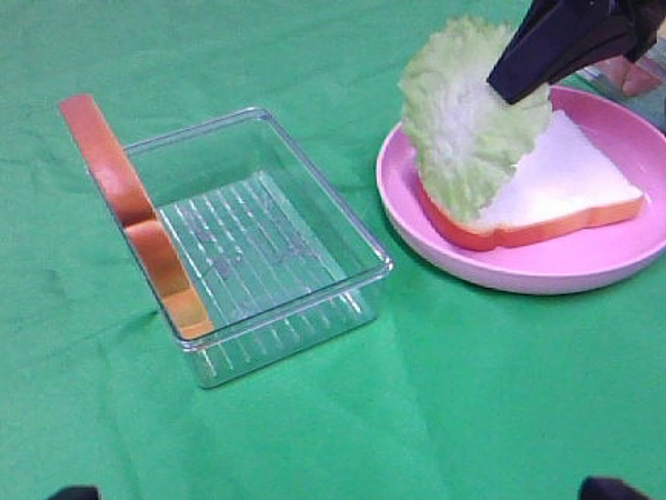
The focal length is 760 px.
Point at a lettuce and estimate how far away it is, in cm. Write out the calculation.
Location: (471, 137)
Edge pixels: (410, 60), (521, 157)
Span in the image = sqrt((521 - 410)^2 + (157 - 60)^2) = 147 px
Actual span: about 9.0 cm
Depth = focal length * actual span / span in the image = 760 * 9.0 / 147 = 46.5 cm
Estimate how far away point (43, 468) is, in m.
0.412
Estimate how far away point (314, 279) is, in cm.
49.8
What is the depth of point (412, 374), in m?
0.446
